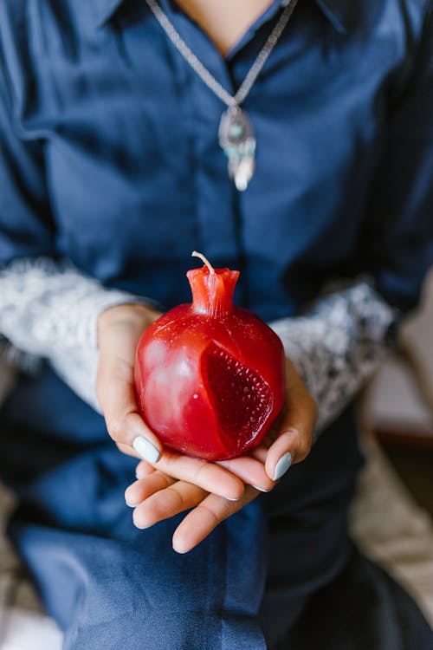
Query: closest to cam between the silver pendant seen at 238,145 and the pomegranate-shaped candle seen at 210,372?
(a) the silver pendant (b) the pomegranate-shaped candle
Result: b
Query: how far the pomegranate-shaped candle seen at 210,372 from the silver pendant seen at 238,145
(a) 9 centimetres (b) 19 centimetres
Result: b
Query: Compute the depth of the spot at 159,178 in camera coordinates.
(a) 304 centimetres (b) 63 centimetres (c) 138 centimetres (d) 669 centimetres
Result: b
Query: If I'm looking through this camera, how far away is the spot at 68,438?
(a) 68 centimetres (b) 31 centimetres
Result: a
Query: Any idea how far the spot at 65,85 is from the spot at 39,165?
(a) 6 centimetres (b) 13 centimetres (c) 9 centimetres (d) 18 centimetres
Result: a
